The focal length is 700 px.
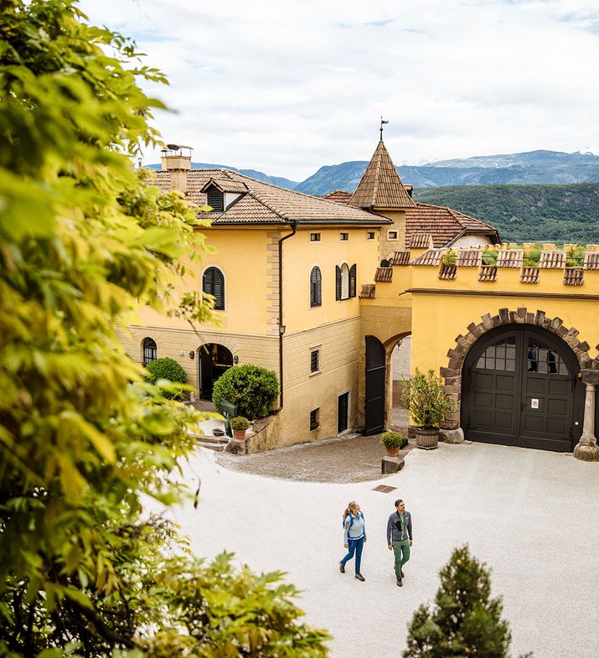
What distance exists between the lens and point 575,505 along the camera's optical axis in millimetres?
14392

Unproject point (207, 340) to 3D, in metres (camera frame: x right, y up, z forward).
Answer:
(-3.04, -0.39, 23.10)

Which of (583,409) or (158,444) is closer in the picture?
(158,444)

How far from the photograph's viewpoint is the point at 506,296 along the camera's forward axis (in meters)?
17.9

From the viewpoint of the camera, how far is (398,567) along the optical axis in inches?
432

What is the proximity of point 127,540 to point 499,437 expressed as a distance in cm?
1506

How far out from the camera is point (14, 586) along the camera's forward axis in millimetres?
5108

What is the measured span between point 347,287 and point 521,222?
45.4 m

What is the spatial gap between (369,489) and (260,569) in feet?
14.9

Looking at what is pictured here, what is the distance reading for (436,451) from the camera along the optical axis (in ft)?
58.9

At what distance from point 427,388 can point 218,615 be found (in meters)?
14.3

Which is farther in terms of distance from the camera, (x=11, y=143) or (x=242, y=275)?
(x=242, y=275)

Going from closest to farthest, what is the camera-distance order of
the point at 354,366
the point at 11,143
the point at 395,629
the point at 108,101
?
the point at 11,143 → the point at 108,101 → the point at 395,629 → the point at 354,366

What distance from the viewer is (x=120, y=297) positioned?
3.06m

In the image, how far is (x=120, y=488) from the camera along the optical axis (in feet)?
11.4

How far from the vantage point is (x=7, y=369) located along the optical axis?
9.47ft

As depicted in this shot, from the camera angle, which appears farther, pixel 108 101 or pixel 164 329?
pixel 164 329

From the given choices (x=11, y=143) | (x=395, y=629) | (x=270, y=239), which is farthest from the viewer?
(x=270, y=239)

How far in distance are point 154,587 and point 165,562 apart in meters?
0.29

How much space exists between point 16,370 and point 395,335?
914 inches

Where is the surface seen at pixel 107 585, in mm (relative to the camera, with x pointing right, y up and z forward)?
(-1101, -1471, 4015)

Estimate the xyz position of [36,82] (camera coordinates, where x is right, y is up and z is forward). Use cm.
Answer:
(-107, 100, 285)

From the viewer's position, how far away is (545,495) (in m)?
14.9
